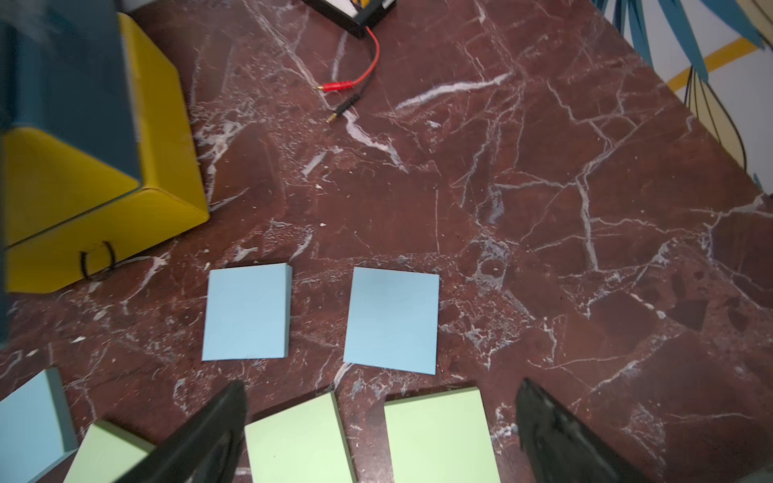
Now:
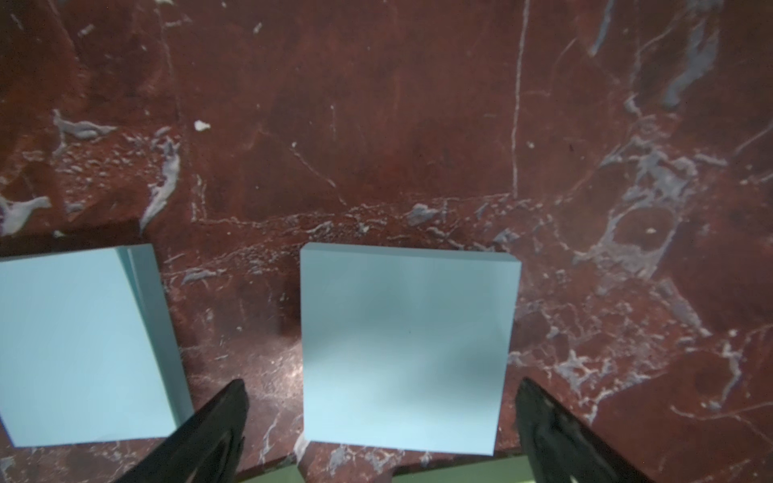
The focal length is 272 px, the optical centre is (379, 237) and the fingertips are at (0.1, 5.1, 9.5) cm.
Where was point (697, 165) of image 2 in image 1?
[507, 244]
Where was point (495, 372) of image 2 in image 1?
[429, 328]
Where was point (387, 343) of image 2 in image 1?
[385, 308]
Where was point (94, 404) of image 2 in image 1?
[250, 337]
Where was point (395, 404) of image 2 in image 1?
[387, 341]
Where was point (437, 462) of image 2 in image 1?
[410, 392]
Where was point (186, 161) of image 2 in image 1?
[314, 236]
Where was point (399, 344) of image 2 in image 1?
[390, 309]
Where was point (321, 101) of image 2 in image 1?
[366, 218]
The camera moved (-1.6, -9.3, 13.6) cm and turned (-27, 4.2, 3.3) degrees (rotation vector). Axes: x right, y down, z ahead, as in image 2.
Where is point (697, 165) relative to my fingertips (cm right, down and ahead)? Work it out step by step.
Match in image 1: (507, 244)
Lens distortion: small
Corrected for the turn = (507, 244) rotated by (27, -4.2, -3.3) degrees = (492, 101)
Shift in x = 492 - 697 = -205 px
Pixels from centre = 492 - 379 = 113 px
Depth = (focal length · move right - pixels from centre · move ahead) / shift = (272 · (-1.6) - 113 · 13.6) / (-205) = (-435.2 - 1536.8) / (-205) = -1972 / (-205) = 9.6 cm
Right of the camera ≈ 11.2 cm
Down from the camera ≈ -2.4 cm
Offset = (right, down, depth) - fingertips = (11.2, -2.4, 9.6) - (0.1, 5.1, 9.5) = (11.1, -7.5, 0.1) cm
Between the fingers? no
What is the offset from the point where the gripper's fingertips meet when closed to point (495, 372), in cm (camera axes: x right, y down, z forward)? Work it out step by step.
Match in image 1: (429, 328)
Lens distortion: small
Corrected for the turn = (429, 328) rotated by (27, -4.2, -3.3) degrees = (408, 194)
Shift in y = 194 - 372 = -178 px
Pixels from centre = 194 - 237 = -43 px
Depth = (focal length · move down - pixels from centre · move ahead) / shift = (272 · (-9.3) - (-43) · 13.6) / (-178) = (-2529.6 - (-584.8)) / (-178) = -1944.8 / (-178) = 10.9 cm
Right of the camera ≈ 4.7 cm
Down from the camera ≈ 5.1 cm
Offset = (right, down, depth) - fingertips = (4.7, 5.1, 10.9) - (0.1, 5.1, 9.5) = (4.6, 0.0, 1.4) cm
Between the fingers? maybe
